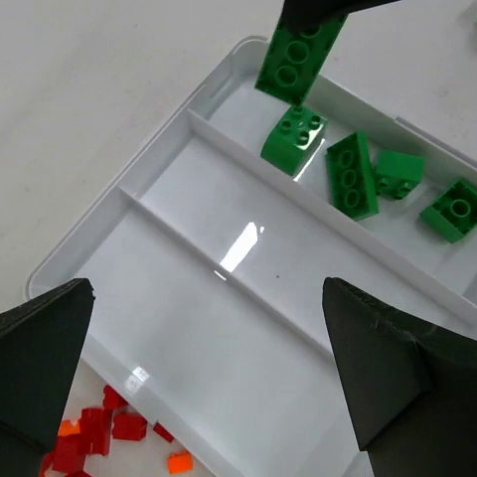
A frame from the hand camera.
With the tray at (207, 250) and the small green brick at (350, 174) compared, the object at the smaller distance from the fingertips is the tray.
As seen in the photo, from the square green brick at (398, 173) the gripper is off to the left.
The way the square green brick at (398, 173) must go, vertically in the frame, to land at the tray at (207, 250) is down.
